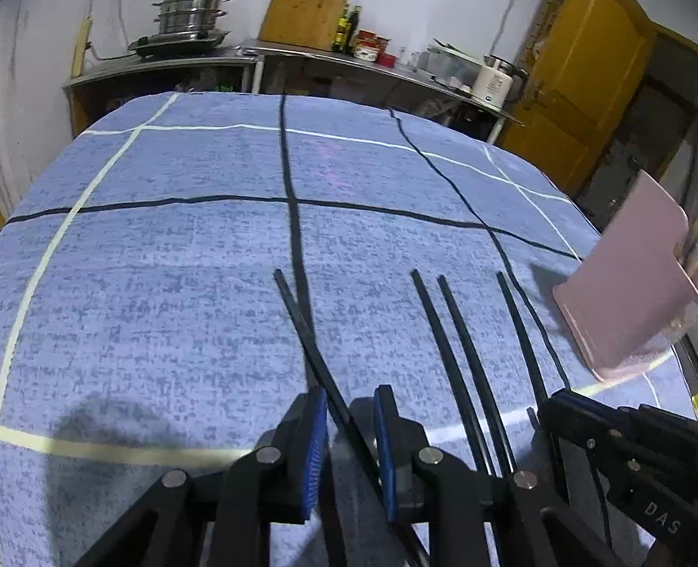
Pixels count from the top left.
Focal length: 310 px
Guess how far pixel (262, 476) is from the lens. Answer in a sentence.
The estimated depth of pixel (262, 476) from the camera is 6.4 cm.
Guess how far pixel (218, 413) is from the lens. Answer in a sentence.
The estimated depth of pixel (218, 413) from the camera is 10.7 cm.
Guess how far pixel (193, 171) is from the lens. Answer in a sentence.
The estimated depth of pixel (193, 171) from the camera is 21.2 cm.
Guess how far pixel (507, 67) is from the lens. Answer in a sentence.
The estimated depth of pixel (507, 67) from the camera is 94.4 cm.
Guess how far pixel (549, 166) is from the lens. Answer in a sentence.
The estimated depth of pixel (549, 166) from the camera is 144.9 cm.
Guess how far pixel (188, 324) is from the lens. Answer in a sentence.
The estimated depth of pixel (188, 324) from the camera is 12.9 cm.
